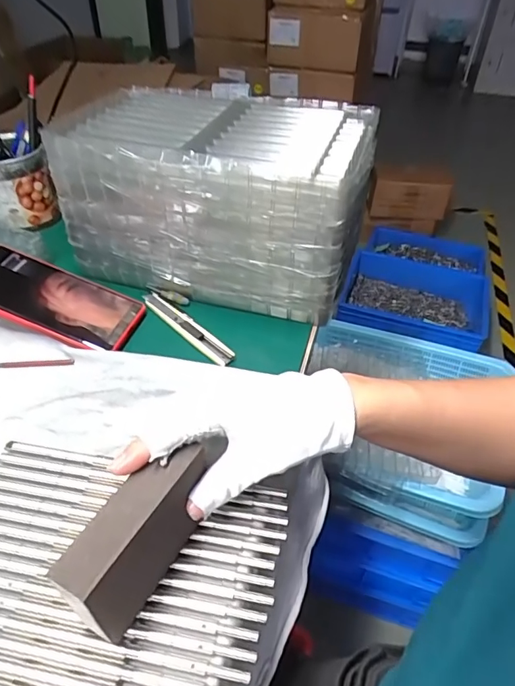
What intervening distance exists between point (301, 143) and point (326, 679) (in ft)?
1.667

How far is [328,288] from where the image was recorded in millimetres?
436

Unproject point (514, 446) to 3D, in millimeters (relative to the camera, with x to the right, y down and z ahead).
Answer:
(178, 72, 335)

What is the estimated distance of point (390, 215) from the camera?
1786 mm

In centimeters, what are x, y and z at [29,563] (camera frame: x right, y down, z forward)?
(-14.2, 13.8, 30.2)

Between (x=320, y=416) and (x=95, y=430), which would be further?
(x=95, y=430)

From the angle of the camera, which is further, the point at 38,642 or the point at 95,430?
the point at 95,430

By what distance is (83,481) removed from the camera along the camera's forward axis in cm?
34.2

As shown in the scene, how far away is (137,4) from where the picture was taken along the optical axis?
7.293 feet

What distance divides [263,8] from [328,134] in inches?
40.90

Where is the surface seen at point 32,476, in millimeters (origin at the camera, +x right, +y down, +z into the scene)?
(-161, 95, 346)

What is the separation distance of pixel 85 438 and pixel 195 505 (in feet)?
0.440

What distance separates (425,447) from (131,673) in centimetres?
23.0

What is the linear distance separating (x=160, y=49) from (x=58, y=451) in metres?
2.611

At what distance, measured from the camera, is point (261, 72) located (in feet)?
4.490

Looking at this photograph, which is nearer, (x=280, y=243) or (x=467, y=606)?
(x=467, y=606)

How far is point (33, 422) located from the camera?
1.240 ft

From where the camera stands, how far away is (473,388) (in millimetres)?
350

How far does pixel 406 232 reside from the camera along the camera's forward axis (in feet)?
5.778

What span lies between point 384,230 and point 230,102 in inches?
56.82

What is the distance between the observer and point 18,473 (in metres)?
0.348

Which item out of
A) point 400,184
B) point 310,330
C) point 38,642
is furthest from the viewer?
point 400,184

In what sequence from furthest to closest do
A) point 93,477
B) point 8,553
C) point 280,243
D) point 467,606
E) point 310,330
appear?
point 310,330
point 280,243
point 93,477
point 8,553
point 467,606
